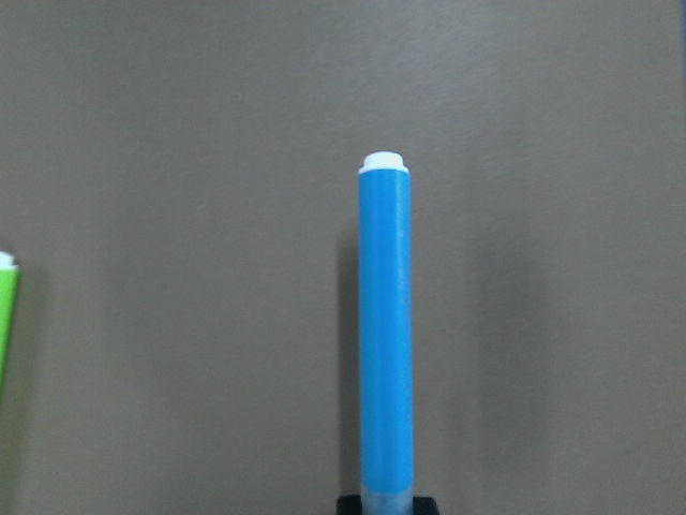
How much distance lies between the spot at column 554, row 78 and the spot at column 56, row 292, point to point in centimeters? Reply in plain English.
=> About 21.2 cm apart.
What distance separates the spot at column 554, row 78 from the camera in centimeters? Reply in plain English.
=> Looks like 19.5 cm.
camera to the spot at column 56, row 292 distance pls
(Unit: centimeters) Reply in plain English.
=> Looks like 19.2 cm.
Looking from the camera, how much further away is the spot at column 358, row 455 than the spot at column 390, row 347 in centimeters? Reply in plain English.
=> The spot at column 358, row 455 is 4.4 cm farther back.
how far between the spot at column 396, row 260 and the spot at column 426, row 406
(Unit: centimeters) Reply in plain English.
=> About 7.3 cm.
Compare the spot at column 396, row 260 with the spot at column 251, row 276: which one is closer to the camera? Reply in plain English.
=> That's the spot at column 396, row 260.
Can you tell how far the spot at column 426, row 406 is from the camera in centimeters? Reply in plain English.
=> I'd estimate 18.6 cm.
